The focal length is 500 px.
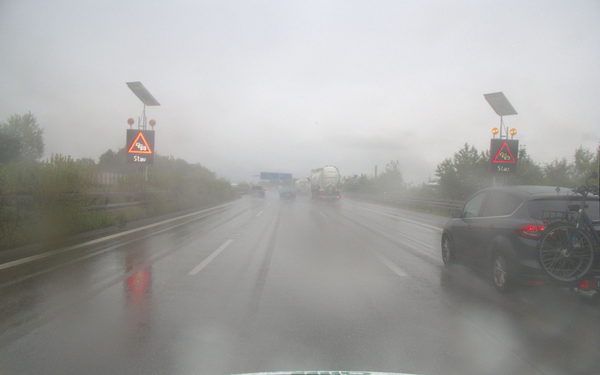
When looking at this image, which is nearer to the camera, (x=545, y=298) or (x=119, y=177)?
(x=545, y=298)

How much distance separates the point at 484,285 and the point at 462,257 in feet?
4.59

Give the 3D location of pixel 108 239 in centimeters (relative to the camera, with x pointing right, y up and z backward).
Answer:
(-566, -150, -1453)

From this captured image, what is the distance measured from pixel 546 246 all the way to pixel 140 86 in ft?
78.5

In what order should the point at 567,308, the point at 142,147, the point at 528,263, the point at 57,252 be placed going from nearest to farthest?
the point at 567,308 < the point at 528,263 < the point at 57,252 < the point at 142,147

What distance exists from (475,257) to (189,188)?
2563cm

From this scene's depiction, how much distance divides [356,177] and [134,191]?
6013cm

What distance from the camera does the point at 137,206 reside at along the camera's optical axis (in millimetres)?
21786

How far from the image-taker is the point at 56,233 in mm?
13707

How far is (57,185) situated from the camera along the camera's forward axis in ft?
49.2

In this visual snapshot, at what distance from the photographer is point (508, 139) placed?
26235 millimetres

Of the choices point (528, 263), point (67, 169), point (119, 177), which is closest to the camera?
point (528, 263)

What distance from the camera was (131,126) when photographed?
86.7 ft

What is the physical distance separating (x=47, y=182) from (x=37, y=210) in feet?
3.20

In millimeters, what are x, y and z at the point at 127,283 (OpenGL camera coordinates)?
(-9233, -4903, -26204)

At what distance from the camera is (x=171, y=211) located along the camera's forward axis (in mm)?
27282

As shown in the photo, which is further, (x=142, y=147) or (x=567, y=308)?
(x=142, y=147)

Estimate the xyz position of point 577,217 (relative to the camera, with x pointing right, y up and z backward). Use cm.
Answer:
(312, -36, -579)

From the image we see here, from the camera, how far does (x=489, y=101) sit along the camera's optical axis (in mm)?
26930

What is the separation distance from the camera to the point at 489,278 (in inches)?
321

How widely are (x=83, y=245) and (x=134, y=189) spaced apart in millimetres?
9690

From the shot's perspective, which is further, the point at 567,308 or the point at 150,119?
the point at 150,119

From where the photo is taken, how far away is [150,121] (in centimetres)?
2658
